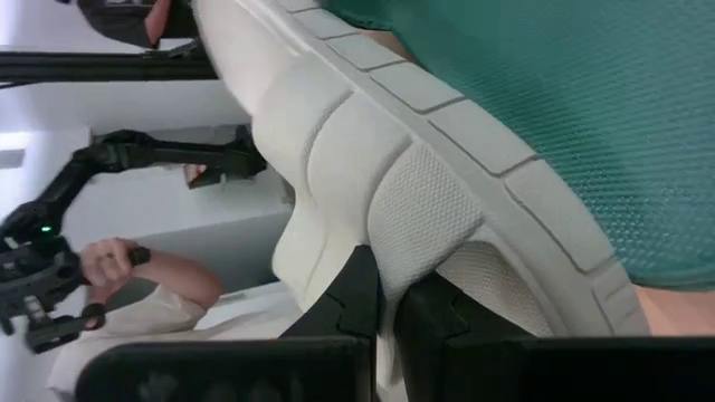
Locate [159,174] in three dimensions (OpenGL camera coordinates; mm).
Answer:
(-1907, 224, -3512)

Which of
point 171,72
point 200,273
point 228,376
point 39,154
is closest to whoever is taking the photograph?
point 228,376

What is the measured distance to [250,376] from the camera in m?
0.04

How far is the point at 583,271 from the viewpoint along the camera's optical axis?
0.09m

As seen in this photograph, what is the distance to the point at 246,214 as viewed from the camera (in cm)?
366.8

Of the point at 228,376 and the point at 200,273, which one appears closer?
the point at 228,376

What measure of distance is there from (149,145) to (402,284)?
0.84m

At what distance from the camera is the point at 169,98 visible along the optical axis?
3776 mm

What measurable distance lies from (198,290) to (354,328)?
818 mm

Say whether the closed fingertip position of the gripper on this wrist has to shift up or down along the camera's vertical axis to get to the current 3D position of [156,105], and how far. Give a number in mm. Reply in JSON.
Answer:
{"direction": "up", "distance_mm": 990}

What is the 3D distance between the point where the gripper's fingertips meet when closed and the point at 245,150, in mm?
783

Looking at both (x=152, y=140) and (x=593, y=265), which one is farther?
(x=152, y=140)

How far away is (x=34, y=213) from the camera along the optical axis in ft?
2.03

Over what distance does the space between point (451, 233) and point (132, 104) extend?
4.42 m

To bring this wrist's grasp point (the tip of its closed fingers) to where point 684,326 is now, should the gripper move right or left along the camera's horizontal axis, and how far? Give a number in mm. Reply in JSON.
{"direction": "right", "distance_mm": 192}

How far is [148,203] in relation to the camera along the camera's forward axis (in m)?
3.37

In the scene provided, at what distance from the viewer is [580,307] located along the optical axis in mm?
86

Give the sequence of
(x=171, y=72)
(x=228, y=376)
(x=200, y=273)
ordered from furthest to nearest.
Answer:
(x=200, y=273) → (x=171, y=72) → (x=228, y=376)

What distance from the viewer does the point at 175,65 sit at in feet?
1.98

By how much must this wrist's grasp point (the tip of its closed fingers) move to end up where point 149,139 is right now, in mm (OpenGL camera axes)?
(-459, 146, -676)

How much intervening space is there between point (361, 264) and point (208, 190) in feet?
12.56

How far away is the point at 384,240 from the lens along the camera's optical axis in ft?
0.31

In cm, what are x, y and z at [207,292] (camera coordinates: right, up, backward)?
(-32.7, -20.7, -79.8)

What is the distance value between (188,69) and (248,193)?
3268 millimetres

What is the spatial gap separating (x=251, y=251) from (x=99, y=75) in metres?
3.28

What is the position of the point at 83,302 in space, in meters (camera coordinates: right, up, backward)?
(-0.431, -0.165, -0.569)

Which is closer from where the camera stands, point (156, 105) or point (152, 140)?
point (152, 140)
